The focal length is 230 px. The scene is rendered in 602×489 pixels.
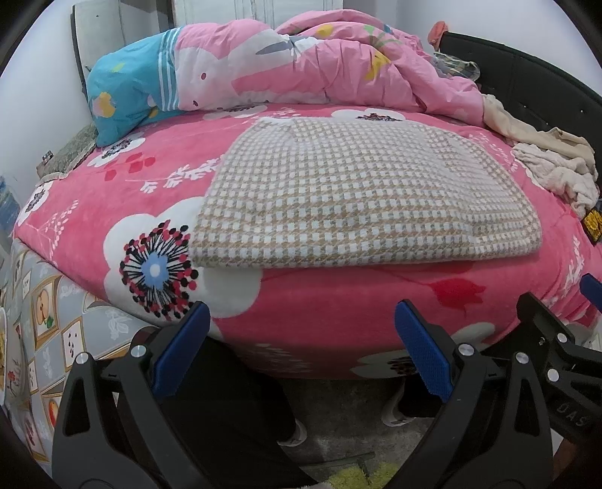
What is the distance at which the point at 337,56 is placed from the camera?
460mm

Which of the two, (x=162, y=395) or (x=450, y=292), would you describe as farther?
(x=450, y=292)

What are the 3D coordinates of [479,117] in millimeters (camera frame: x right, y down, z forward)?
(557, -385, 492)

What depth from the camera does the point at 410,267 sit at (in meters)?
0.22

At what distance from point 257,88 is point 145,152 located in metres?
0.33

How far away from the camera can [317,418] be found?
504 mm

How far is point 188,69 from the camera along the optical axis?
0.46 meters

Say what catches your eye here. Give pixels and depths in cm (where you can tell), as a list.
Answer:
- pink flowered bed (338, 309): 22.1 cm
- blue pillow (123, 102)

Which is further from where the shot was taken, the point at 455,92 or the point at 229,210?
the point at 455,92

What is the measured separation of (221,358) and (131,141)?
702mm

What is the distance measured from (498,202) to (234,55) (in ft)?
2.10

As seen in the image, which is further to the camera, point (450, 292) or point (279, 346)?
point (279, 346)

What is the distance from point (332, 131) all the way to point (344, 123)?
3.1cm

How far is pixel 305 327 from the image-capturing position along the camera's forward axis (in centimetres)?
22.8

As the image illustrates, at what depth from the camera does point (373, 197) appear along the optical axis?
22.2cm

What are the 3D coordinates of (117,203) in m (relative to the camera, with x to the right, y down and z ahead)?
(-0.325, -0.064, 0.307)

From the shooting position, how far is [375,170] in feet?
0.79

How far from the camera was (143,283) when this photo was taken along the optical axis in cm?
23.2
